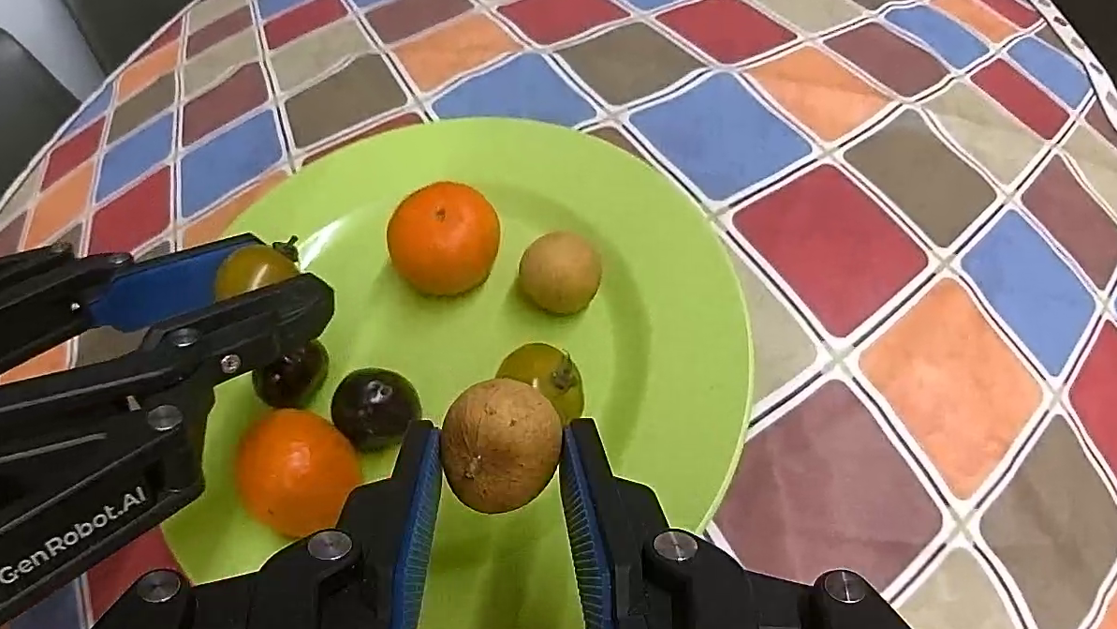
The brown fruit at [499, 440] measures 1 inch across.
Comparing how far the brown fruit at [499, 440] and the orange at [442, 229] are from the camera, the nearer is the brown fruit.
The green plate lies at roughly 7 inches from the camera.
